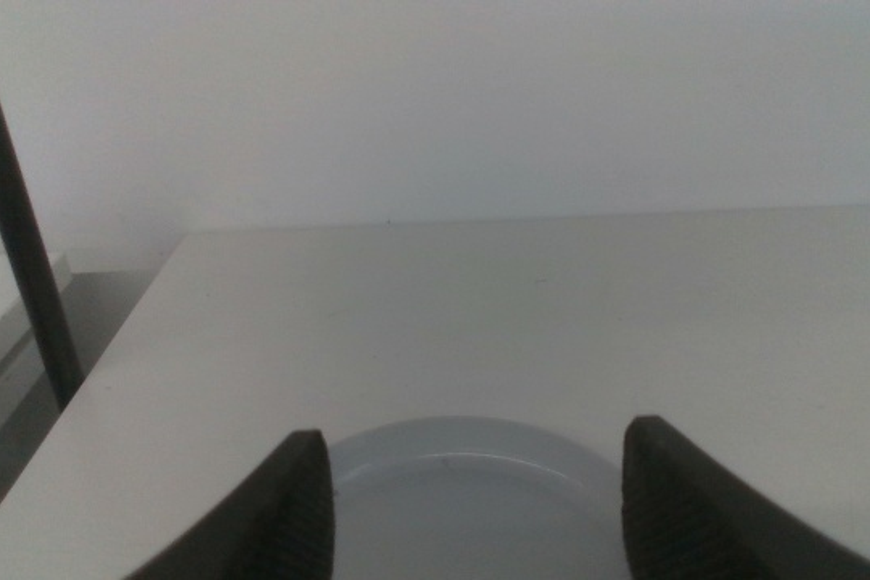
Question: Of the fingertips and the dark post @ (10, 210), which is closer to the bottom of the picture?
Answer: the fingertips

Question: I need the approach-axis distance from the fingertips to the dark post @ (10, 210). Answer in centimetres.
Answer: ~28.6 cm

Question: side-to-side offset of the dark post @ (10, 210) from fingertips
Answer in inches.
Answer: left 9.7 in

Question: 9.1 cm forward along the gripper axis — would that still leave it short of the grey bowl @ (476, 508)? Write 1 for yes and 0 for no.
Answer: 1

